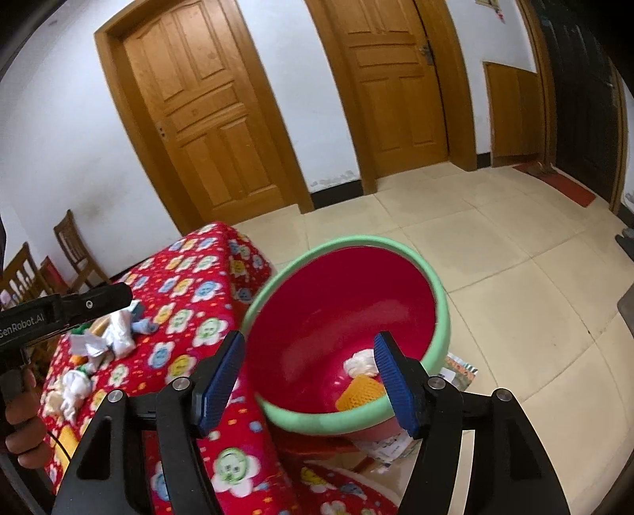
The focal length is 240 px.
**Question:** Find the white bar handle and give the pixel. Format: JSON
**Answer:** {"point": null}

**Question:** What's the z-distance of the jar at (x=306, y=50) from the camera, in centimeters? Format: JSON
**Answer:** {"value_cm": null}

**Question:** How much distance separates the camera from the crumpled white tissue at (x=361, y=363), in centimeters? Format: JSON
**Answer:** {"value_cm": 41.2}

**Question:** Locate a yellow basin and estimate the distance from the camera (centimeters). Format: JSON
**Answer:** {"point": null, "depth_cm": null}

**Question:** what's the real distance the basin at (x=440, y=317) to the spot at pixel (x=253, y=173)
Report lengths in centimeters. Format: JSON
**Answer:** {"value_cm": 168.1}

